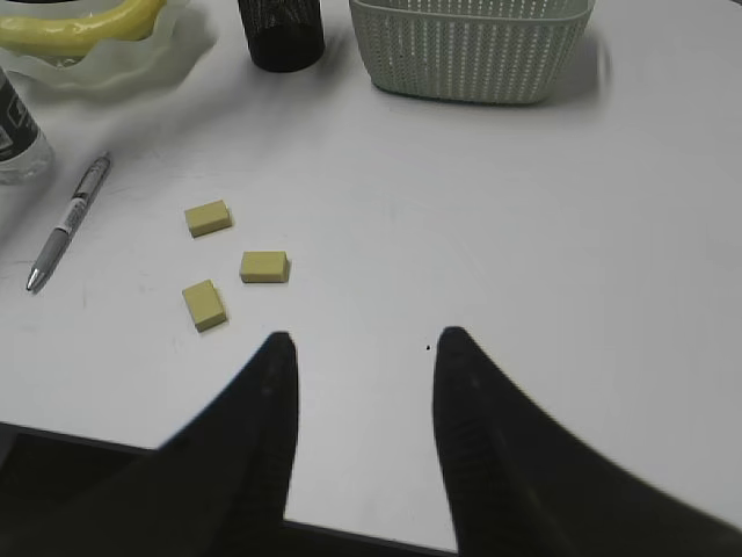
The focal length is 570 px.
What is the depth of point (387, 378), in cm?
35.4
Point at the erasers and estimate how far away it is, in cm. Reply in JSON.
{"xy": [264, 266], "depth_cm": 40.0}
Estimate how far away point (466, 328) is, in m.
0.371
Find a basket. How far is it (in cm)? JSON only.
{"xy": [471, 46], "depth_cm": 45.4}
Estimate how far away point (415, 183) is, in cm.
45.4
